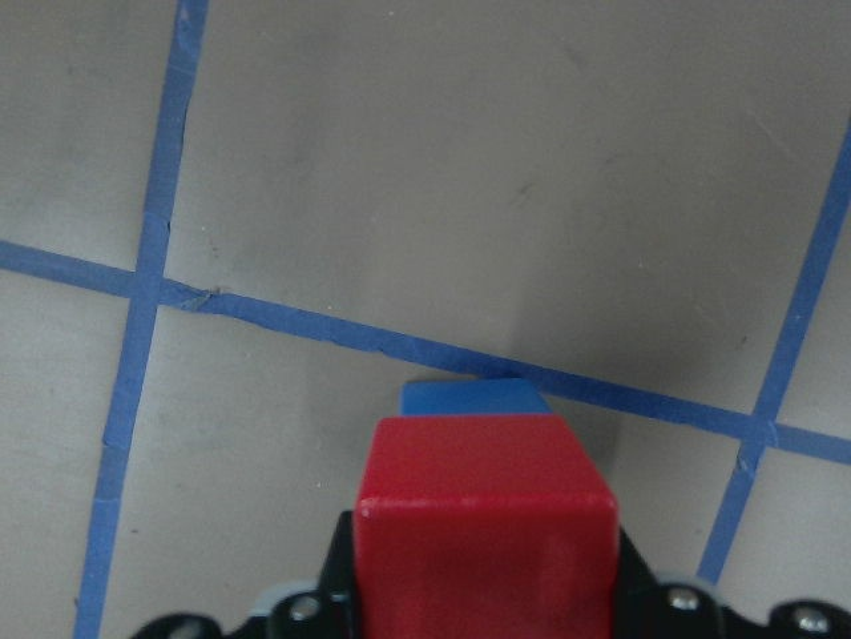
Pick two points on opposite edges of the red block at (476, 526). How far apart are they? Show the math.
True span ≈ 5.1 cm
Edges: (354, 526), (617, 526)
Span in pixels = 617 - 354 = 263 px
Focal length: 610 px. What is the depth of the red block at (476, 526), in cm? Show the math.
Depth = focal length × true span / span in pixels = 610 × 5.1 / 263 = 11.8 cm
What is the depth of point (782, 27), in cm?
21.4
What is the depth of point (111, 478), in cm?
23.3
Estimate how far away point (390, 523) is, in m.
0.116
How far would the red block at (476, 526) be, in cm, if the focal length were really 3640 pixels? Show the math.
Depth = focal length × true span / span in pixels = 3640 × 5.1 / 263 = 70.6 cm
